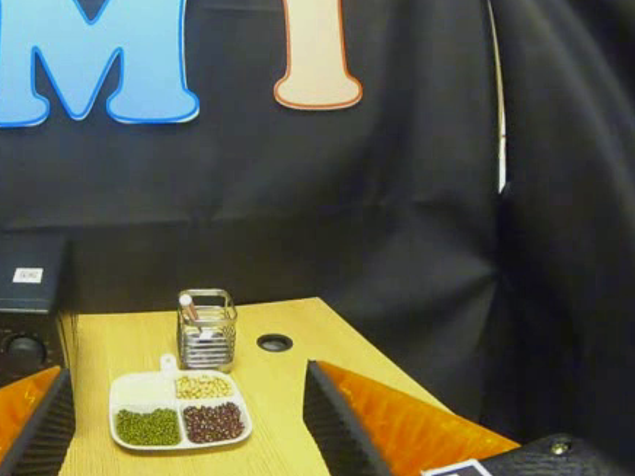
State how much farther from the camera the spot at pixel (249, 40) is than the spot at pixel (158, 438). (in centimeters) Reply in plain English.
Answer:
Roughly 24.1 cm farther from the camera.
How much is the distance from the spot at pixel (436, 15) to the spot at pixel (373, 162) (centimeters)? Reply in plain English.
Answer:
I'd say 36.0 cm.
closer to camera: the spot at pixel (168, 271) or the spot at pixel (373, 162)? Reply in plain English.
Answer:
The spot at pixel (168, 271) is the nearer one.
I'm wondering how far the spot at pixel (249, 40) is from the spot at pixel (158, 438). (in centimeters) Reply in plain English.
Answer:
Just about 63.8 cm.
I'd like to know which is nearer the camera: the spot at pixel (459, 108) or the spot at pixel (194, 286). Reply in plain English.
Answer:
That would be the spot at pixel (194, 286).
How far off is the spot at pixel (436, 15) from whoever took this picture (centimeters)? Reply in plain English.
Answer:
80.6 cm or so.
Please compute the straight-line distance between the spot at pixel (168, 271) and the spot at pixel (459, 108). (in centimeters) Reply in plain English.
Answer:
64.6 cm
